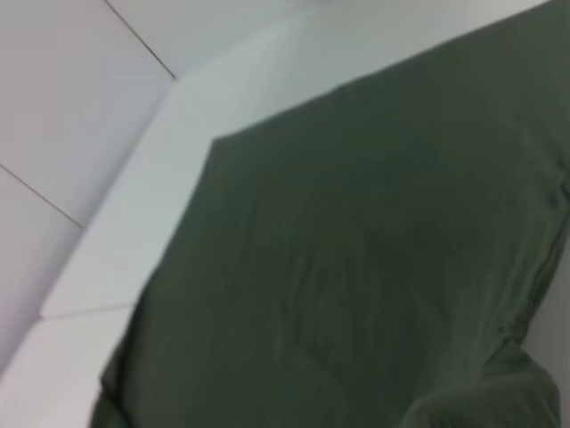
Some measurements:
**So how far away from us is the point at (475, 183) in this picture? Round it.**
Approx. 47 cm.

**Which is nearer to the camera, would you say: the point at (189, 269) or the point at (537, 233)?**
The point at (537, 233).

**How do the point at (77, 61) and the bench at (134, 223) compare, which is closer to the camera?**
The bench at (134, 223).

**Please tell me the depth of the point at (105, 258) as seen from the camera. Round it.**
Approx. 87 cm.

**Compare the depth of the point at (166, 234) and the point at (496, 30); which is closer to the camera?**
The point at (496, 30).

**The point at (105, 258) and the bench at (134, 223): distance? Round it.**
Approx. 7 cm.

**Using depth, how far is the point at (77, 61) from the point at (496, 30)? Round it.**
Approx. 80 cm.

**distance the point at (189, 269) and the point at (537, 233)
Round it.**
Approx. 42 cm.

